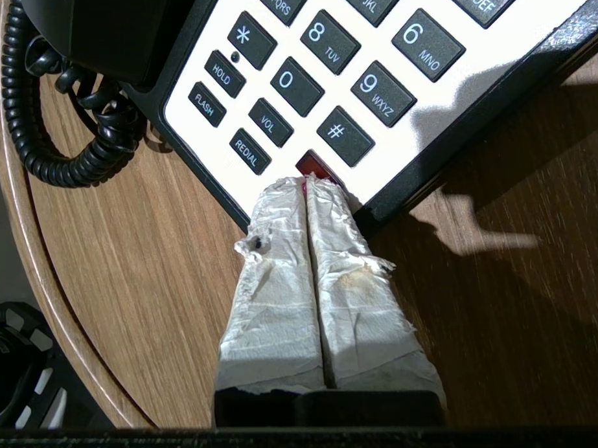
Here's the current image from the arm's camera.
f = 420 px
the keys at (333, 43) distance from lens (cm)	11.0
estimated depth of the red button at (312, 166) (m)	0.125
